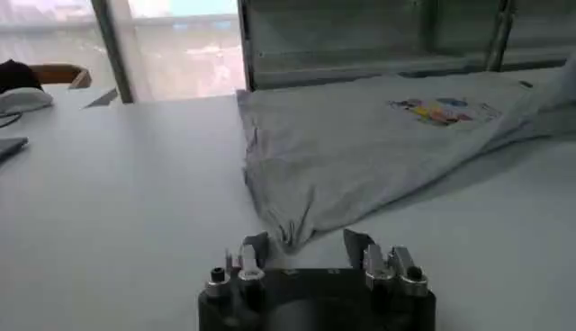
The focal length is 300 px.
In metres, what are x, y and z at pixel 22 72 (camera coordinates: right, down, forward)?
(-1.244, -0.453, 1.380)

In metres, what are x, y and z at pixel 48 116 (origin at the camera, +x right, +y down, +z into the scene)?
(-0.458, -0.101, 0.560)

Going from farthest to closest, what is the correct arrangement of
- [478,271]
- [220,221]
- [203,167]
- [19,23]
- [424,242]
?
[19,23] > [203,167] > [220,221] > [424,242] > [478,271]

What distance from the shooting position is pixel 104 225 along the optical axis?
258 mm

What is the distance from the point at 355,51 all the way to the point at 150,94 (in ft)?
3.794

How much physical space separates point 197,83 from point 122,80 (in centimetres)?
40.5

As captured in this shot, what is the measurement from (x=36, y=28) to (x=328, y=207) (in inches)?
77.11

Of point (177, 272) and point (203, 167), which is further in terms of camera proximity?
point (203, 167)

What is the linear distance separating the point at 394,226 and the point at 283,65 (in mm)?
1130

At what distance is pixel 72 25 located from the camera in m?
1.513

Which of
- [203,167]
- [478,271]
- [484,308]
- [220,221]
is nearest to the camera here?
[484,308]

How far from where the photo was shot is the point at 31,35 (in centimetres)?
151.3

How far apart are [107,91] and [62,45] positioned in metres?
1.207

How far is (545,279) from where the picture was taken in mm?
189

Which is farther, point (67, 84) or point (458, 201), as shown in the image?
point (67, 84)

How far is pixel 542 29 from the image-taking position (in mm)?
1624

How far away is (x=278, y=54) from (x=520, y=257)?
1.436m

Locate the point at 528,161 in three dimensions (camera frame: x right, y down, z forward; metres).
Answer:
(0.264, -0.009, 0.324)

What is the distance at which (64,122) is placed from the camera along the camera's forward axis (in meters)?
0.523

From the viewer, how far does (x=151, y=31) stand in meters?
1.558

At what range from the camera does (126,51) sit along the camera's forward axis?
1590 mm

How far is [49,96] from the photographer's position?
2.050 feet

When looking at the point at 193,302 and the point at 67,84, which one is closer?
the point at 193,302
